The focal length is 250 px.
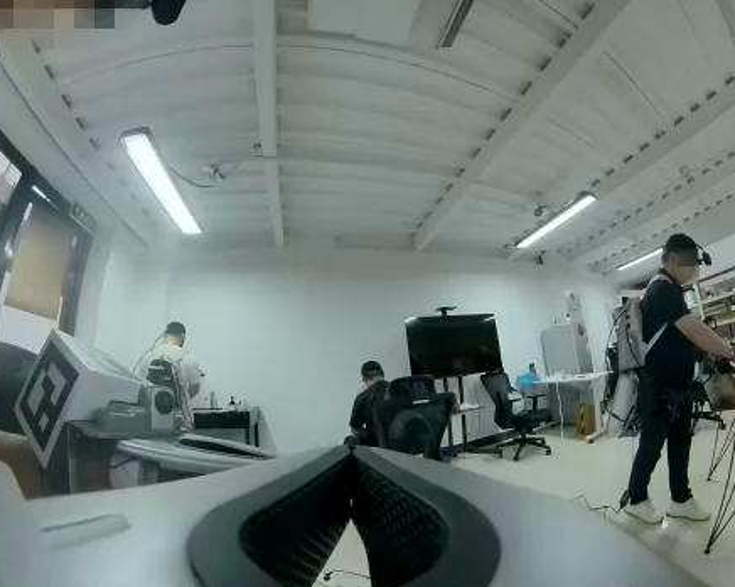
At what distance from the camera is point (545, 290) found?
12.791 feet

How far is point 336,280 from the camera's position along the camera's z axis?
10.198ft

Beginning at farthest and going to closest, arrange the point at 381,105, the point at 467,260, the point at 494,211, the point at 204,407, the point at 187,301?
1. the point at 467,260
2. the point at 494,211
3. the point at 187,301
4. the point at 204,407
5. the point at 381,105

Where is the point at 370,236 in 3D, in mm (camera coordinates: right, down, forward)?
(35, -762, 3437)

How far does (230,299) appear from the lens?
2737mm

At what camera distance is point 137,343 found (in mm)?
2150

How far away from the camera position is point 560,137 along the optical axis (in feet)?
6.27

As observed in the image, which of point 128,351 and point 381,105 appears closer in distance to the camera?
point 381,105

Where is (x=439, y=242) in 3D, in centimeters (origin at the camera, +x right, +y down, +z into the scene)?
(103.1, -75.4, 365.1)

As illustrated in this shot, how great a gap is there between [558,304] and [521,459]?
9.649 ft

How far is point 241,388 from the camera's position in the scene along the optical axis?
245.9 cm

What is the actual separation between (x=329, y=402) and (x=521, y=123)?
10.285 ft

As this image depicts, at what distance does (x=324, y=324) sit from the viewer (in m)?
2.90

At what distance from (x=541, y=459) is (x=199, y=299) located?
4.11 m

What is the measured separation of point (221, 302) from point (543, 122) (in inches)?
144.16

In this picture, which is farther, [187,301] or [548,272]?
[548,272]

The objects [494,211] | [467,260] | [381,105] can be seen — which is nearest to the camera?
[381,105]

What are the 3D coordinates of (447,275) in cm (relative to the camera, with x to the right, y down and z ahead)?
(111.0, -25.9, 349.7)

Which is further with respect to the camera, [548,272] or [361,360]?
[548,272]

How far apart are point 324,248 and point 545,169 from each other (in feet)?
8.78

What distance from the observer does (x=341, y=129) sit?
1.90m

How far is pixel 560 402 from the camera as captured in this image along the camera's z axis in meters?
2.68

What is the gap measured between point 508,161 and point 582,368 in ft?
9.65
